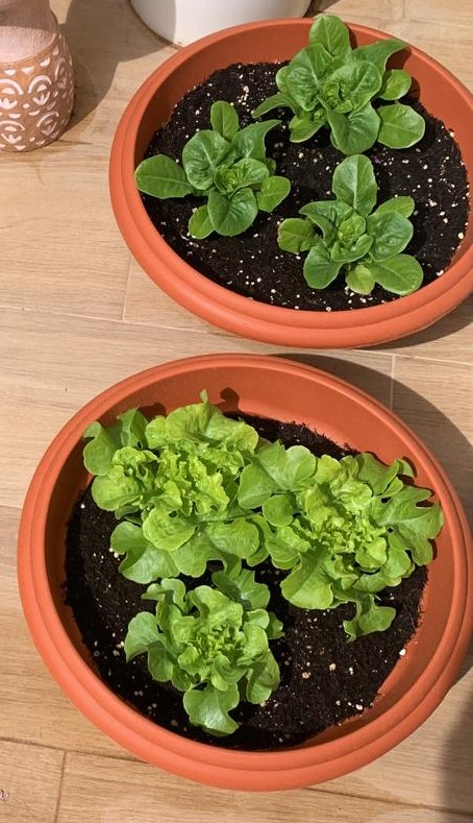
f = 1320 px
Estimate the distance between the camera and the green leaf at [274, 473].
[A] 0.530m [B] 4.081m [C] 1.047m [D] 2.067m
C
